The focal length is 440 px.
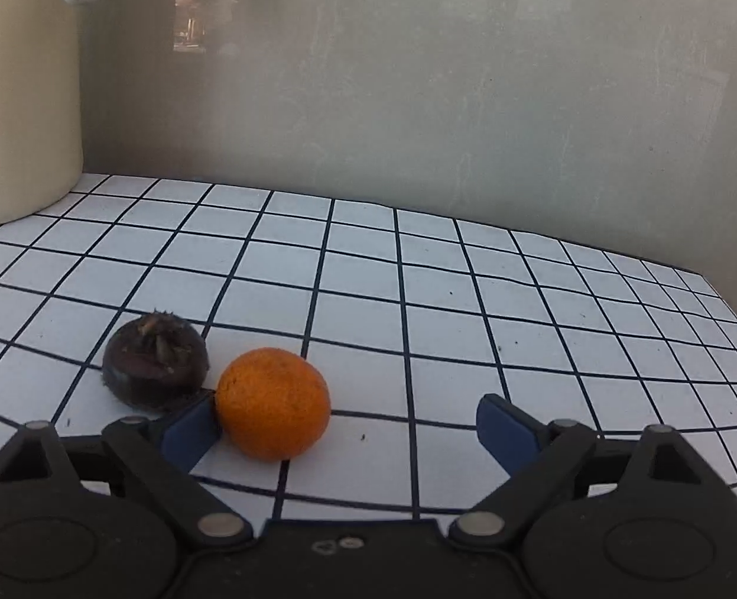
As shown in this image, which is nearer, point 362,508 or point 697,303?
point 362,508

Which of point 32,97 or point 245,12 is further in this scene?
point 245,12

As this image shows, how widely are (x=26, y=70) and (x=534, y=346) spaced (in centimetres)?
35.8

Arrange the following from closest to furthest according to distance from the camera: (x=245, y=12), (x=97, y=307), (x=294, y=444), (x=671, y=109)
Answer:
(x=294, y=444) → (x=97, y=307) → (x=245, y=12) → (x=671, y=109)

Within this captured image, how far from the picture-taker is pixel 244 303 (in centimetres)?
21.4

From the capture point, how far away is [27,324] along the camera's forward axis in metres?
0.168

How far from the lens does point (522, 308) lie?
0.255m

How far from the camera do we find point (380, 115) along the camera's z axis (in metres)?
0.333

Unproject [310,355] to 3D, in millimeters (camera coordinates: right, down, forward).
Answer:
(-26, 25, 194)

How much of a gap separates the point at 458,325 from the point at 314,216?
0.131 metres

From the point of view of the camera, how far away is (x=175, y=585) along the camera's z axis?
4.3 cm

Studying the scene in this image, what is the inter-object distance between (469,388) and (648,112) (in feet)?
1.051

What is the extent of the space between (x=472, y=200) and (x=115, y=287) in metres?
0.291

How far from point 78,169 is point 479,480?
339 millimetres

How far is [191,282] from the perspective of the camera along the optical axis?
0.219m

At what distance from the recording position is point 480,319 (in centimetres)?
23.9

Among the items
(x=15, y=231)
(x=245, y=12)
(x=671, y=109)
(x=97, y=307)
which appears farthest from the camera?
(x=671, y=109)

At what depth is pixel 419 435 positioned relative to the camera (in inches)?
6.63

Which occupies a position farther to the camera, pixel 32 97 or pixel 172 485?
pixel 32 97

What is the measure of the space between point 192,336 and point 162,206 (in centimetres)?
16.4

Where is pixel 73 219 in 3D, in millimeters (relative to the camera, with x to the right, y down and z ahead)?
(-200, -54, 248)

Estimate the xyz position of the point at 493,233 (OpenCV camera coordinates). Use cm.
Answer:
(9.7, -5.1, 33.2)

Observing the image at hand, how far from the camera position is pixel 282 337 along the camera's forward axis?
0.655 feet
